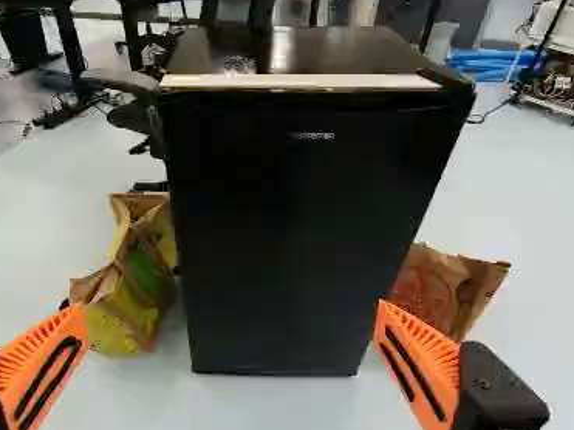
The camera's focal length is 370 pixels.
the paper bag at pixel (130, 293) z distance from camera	97.4 cm
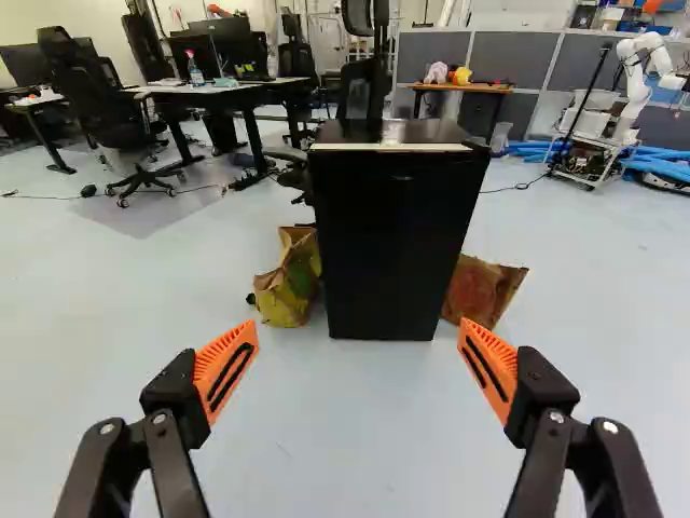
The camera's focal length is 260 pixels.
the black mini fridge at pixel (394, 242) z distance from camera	79.5 cm
